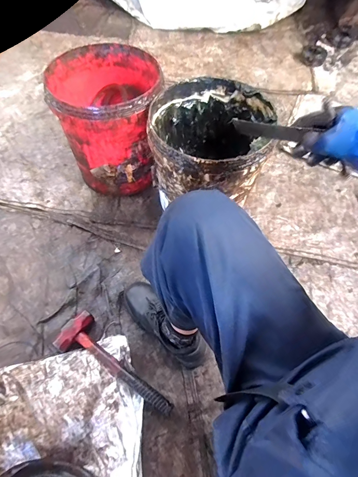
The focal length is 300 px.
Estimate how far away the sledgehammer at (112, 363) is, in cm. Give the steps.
Opposite edges: (56, 337), (173, 408)
Physical size across the view ≈ 32.3 cm
Size in pixels = √((173 - 56)² + (408 - 337)²) = 137 px
Distance from the camera = focal length · physical size / size in pixels = 300 · 32.3 / 137 = 70.7 cm
